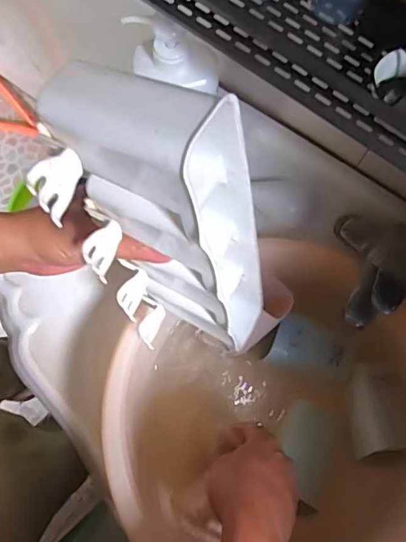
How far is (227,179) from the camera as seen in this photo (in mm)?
314

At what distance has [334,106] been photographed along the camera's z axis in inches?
13.03

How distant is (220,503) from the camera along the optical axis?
0.42m

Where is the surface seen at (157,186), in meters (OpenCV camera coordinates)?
(-0.025, -0.047, 0.268)

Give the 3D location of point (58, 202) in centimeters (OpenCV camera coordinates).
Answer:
(-8.2, -4.0, 28.5)

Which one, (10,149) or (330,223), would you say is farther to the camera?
(10,149)

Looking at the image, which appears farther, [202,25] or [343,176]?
[343,176]

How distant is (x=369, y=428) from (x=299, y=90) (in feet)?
1.29

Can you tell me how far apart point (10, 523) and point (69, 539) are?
9.57 inches

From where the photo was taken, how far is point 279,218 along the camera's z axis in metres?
0.60

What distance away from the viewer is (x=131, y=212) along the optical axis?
32.8 cm

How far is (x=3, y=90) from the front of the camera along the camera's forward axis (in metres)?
1.51

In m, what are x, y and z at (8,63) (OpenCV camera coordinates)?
(-0.564, -0.606, 1.408)

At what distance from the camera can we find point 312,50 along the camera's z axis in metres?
0.34

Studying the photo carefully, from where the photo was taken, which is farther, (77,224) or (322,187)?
(322,187)

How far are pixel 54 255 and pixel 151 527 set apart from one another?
28.9 centimetres

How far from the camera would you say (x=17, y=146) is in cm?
145.4

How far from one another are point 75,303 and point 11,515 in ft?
0.73

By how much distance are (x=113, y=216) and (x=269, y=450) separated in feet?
0.84

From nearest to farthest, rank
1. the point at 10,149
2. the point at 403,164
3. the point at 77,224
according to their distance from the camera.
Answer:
1. the point at 403,164
2. the point at 77,224
3. the point at 10,149

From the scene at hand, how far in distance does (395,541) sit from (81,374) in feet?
1.17

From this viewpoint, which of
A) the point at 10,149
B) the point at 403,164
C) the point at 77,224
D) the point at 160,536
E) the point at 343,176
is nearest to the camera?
the point at 403,164

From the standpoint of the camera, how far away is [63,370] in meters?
0.59
